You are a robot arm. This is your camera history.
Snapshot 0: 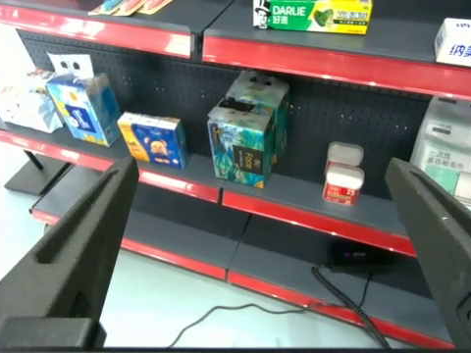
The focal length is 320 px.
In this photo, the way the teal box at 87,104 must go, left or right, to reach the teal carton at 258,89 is right.
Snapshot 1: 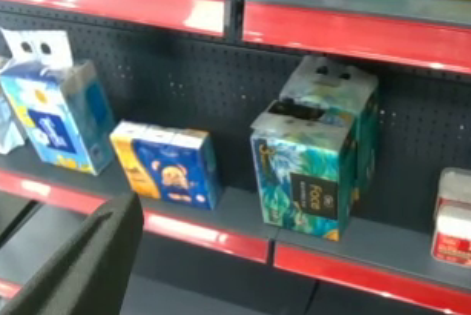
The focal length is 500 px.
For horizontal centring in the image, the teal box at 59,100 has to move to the right.
